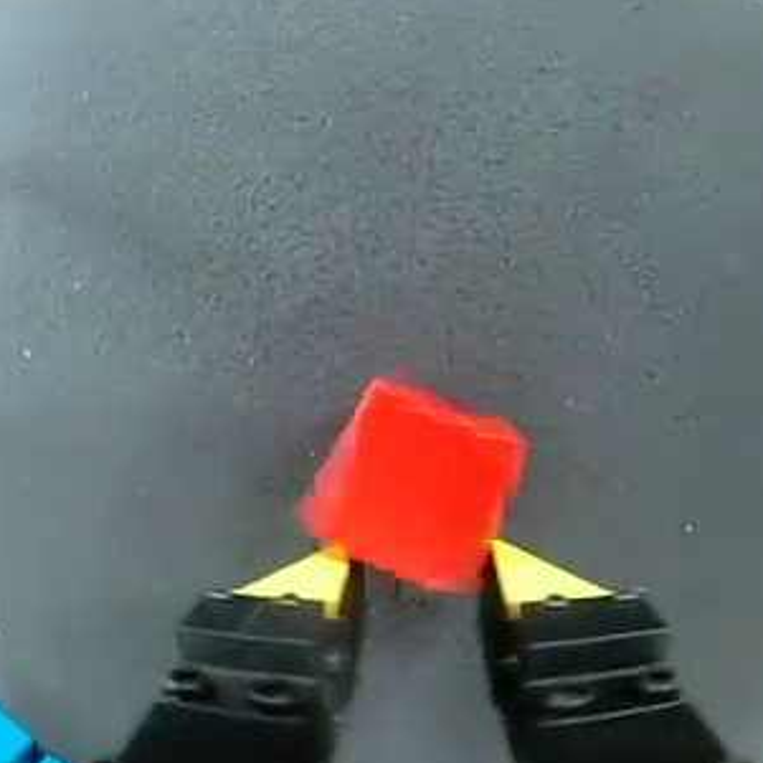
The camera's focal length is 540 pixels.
Find the true width of the red cube. approx. 3.2 cm
